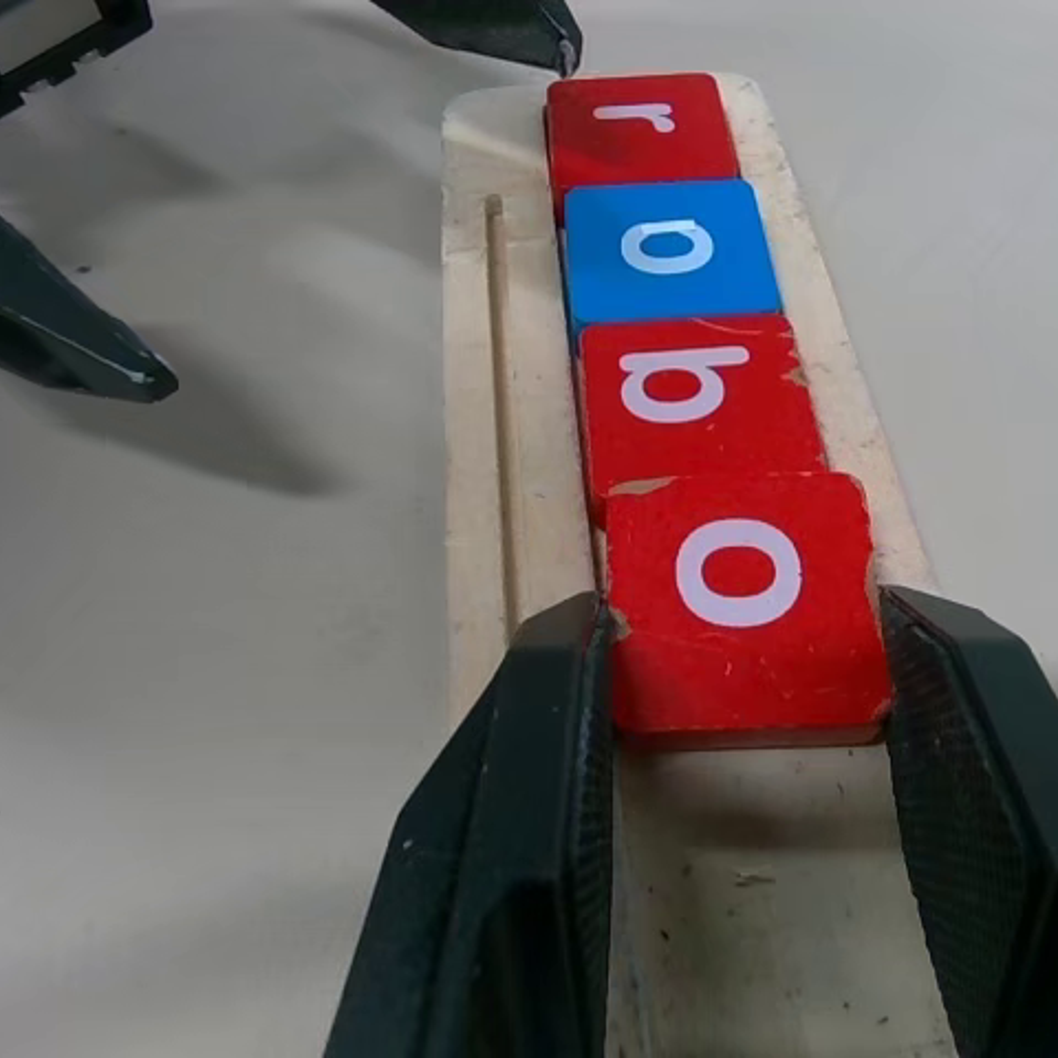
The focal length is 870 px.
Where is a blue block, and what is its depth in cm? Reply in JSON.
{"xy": [657, 252], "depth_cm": 13.2}
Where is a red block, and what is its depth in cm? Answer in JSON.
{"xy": [750, 644], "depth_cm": 9.1}
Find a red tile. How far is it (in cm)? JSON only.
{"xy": [618, 131], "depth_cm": 14.9}
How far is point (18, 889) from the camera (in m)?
0.091
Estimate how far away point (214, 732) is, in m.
0.101
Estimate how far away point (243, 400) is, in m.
0.129
